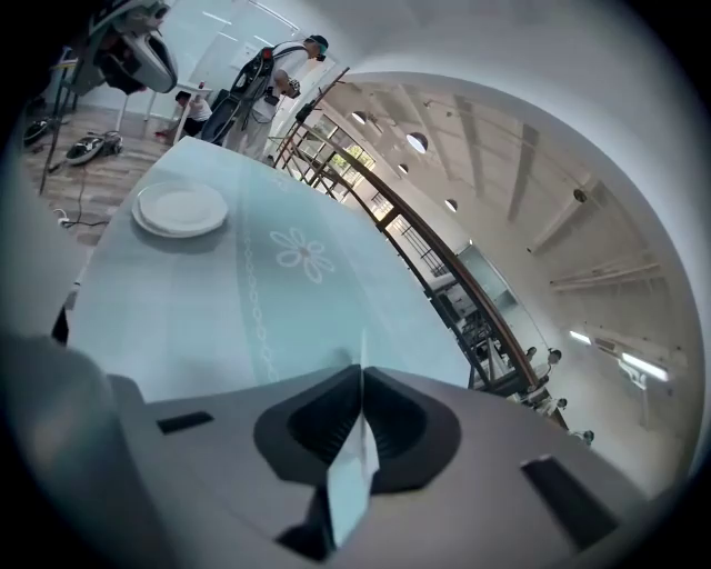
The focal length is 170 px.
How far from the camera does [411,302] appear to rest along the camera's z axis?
0.615m

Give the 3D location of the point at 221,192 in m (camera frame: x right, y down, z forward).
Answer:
(-0.300, -0.192, 0.273)

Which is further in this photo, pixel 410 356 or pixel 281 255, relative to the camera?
pixel 410 356

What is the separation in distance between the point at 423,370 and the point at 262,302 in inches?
15.35

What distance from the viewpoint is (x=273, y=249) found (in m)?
0.295

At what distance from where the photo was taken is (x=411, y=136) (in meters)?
2.594

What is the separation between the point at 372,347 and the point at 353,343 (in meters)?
0.048

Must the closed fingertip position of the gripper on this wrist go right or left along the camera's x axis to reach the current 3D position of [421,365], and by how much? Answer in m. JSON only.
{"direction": "right", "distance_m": 0.161}

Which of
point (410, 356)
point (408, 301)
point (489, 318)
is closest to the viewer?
point (410, 356)

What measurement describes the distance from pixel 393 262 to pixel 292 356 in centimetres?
65.8

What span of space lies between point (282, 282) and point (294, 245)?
0.121 meters

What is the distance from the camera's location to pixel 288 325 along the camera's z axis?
22.4cm

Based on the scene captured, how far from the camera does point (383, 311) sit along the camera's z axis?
0.431 metres

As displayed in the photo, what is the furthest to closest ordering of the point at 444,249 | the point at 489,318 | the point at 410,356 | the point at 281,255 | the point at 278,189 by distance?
1. the point at 444,249
2. the point at 489,318
3. the point at 278,189
4. the point at 410,356
5. the point at 281,255

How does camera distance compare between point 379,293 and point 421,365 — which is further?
point 379,293

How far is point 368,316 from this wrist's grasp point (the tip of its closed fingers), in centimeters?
26.6

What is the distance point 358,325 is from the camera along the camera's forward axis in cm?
32.9

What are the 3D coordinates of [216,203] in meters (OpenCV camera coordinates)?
(-0.272, -0.147, 0.239)

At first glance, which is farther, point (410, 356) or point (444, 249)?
point (444, 249)

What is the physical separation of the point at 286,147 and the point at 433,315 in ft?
7.031

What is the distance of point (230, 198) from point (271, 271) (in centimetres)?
21.0

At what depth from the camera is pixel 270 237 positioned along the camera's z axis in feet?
1.012

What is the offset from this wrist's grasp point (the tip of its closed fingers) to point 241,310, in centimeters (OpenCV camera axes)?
(-14.6, -1.7, 8.1)

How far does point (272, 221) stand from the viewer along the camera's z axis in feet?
1.127

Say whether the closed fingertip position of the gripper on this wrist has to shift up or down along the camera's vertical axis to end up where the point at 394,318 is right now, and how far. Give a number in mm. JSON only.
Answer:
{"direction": "down", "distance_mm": 46}

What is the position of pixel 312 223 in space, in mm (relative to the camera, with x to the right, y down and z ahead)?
(-143, -172, 470)

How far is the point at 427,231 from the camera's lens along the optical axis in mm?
955
